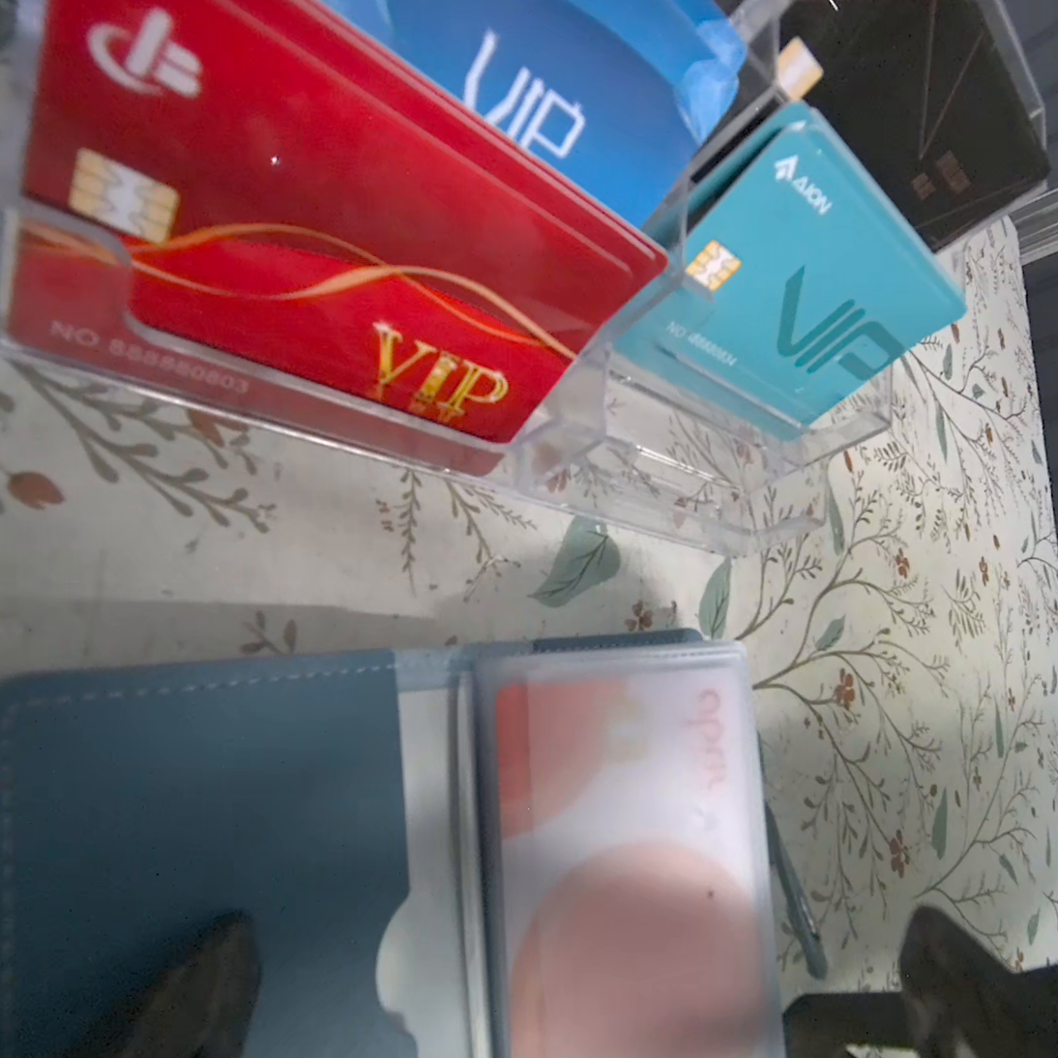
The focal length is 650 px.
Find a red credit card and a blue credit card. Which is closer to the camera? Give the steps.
Red credit card: at (352, 242), depth ≈ 9.9 cm
Blue credit card: at (816, 290), depth ≈ 15.2 cm
Comparison: 9.9 < 15.2
Closer: red credit card
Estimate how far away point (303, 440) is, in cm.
12.6
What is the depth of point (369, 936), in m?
0.113
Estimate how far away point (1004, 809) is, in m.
0.377
